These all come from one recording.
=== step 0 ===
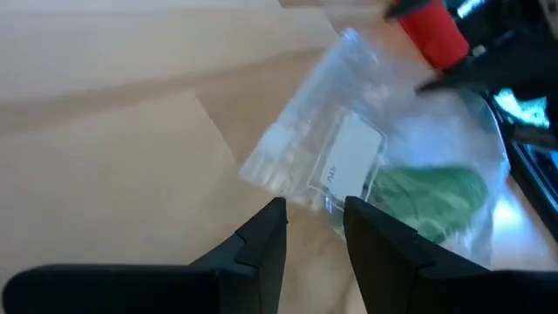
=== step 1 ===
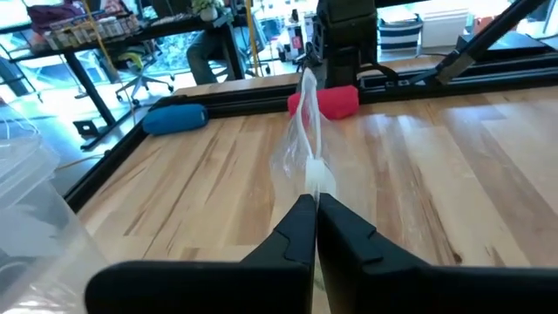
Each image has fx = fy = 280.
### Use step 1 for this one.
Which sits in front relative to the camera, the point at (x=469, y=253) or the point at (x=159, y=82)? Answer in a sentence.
The point at (x=469, y=253) is closer to the camera.

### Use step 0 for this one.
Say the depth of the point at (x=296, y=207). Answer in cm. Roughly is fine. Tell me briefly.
About 14cm.

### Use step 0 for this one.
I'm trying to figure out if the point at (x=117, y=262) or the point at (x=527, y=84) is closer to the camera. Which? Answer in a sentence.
The point at (x=117, y=262) is closest.

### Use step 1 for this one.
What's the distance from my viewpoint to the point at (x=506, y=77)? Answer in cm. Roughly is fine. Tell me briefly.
42cm.

